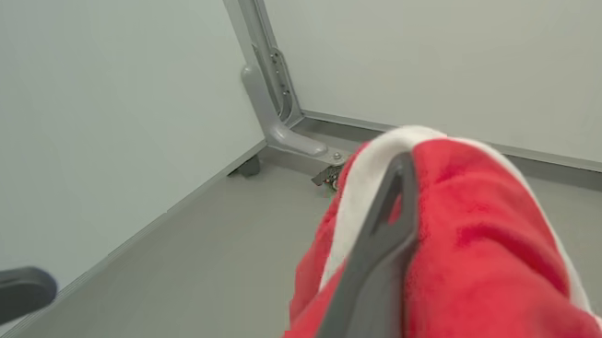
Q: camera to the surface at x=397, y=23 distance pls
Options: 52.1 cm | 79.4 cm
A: 79.4 cm
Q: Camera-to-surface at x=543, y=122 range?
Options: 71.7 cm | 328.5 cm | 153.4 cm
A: 71.7 cm
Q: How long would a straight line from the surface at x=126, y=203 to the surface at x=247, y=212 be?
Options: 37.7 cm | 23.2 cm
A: 23.2 cm
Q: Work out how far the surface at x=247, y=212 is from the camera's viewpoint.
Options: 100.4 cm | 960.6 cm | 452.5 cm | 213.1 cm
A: 100.4 cm
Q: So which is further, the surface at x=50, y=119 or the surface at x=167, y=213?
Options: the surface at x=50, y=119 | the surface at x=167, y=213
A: the surface at x=167, y=213
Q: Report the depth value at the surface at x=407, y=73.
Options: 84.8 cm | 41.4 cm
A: 84.8 cm
